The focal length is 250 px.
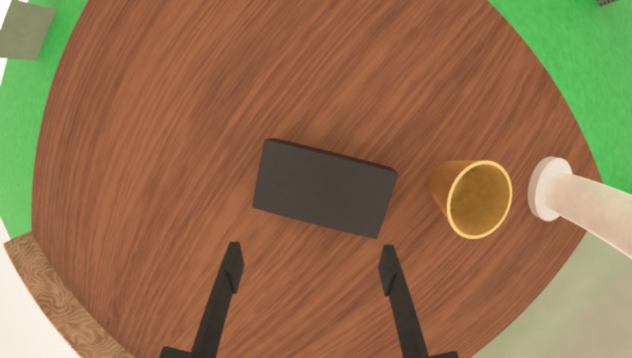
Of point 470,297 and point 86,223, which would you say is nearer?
point 470,297

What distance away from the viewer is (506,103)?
0.785 ft

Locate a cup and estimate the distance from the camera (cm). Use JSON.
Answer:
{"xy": [472, 195], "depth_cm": 24.7}

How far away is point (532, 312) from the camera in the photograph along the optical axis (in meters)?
0.396

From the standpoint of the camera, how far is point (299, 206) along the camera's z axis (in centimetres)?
24.8

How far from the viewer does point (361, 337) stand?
323 mm

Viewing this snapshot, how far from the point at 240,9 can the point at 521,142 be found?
388 mm

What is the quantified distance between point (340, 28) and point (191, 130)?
0.213 metres

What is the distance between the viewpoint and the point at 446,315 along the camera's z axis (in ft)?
1.000

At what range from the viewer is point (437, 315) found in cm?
30.6

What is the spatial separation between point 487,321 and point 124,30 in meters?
0.744

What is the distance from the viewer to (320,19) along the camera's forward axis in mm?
242

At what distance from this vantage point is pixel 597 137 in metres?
0.942

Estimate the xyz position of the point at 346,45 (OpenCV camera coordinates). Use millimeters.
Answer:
(33, -145, 246)

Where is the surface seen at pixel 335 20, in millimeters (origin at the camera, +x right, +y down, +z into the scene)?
(21, -176, 241)

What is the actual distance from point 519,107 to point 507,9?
4.405 ft

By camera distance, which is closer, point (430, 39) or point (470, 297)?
point (430, 39)

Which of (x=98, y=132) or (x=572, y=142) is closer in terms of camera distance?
(x=572, y=142)

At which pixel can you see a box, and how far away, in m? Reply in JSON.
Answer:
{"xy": [323, 187], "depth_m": 0.242}
